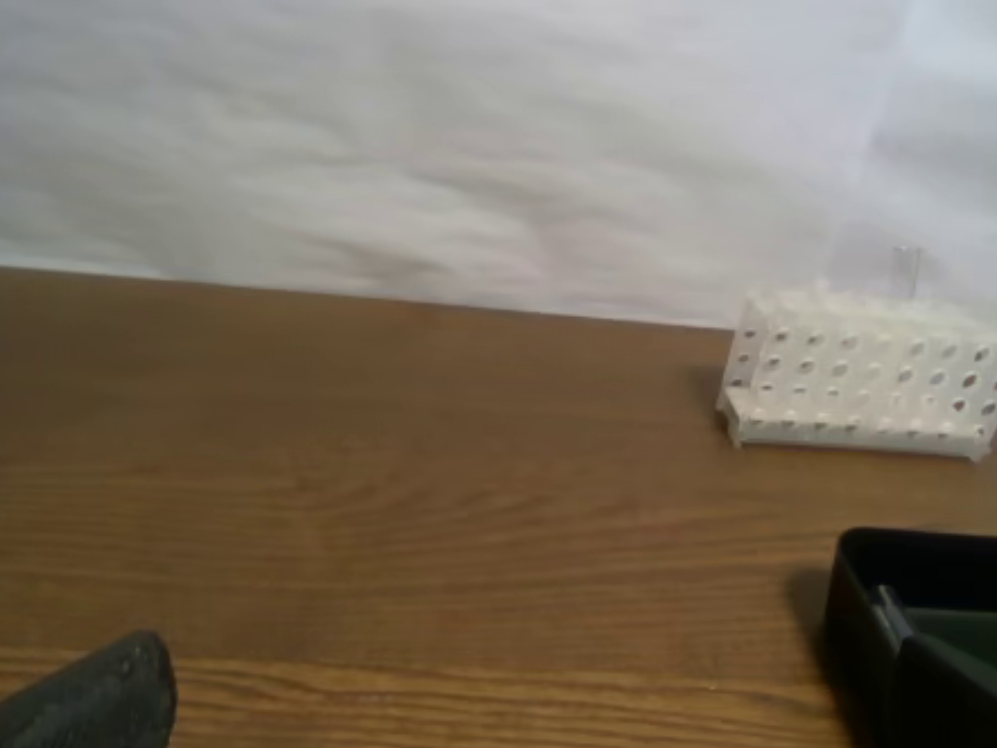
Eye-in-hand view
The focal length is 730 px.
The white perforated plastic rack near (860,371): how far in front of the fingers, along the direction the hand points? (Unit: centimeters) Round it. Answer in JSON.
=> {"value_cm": 36}
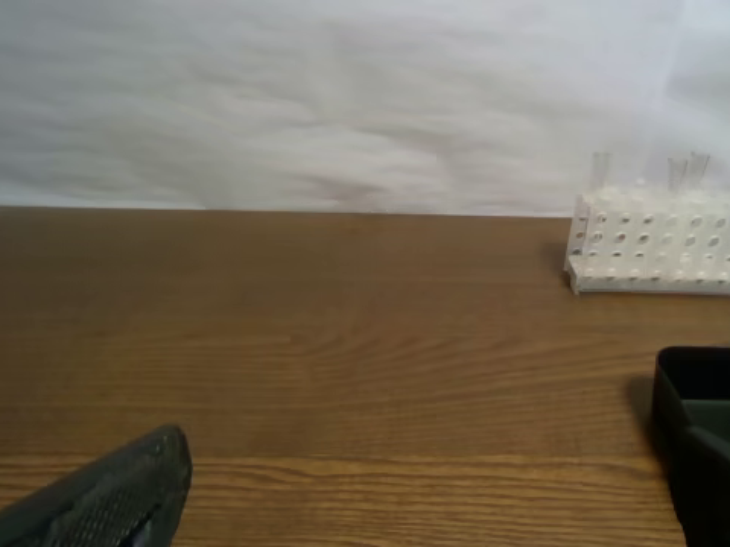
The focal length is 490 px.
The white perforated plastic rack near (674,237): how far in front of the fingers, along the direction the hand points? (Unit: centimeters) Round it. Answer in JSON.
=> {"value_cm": 36}
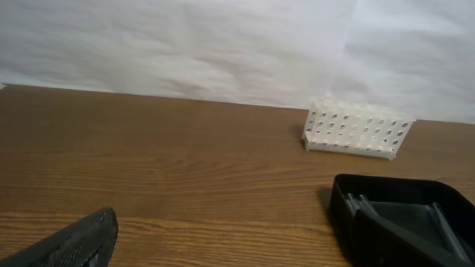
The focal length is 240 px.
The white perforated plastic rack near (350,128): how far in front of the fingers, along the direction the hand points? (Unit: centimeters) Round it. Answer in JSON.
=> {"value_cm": 36}
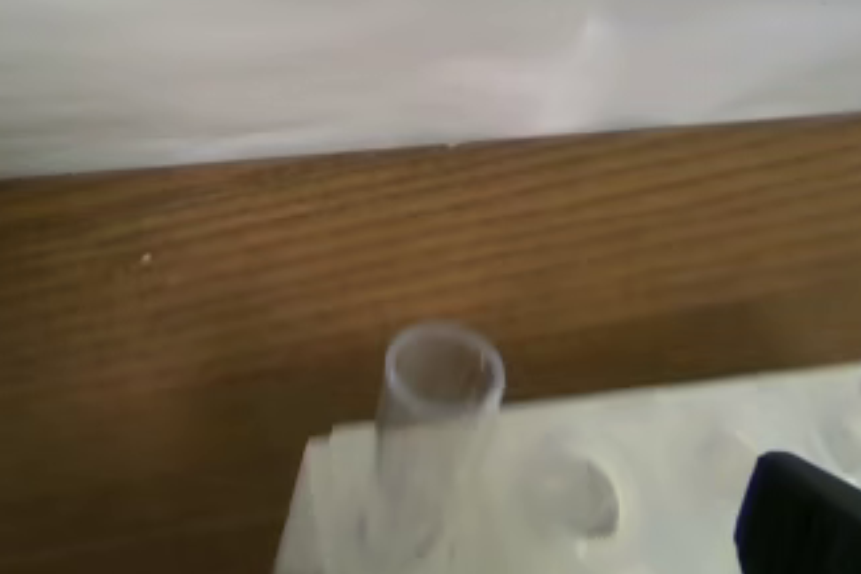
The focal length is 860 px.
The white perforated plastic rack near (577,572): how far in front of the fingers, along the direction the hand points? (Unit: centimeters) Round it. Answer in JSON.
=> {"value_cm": 3}
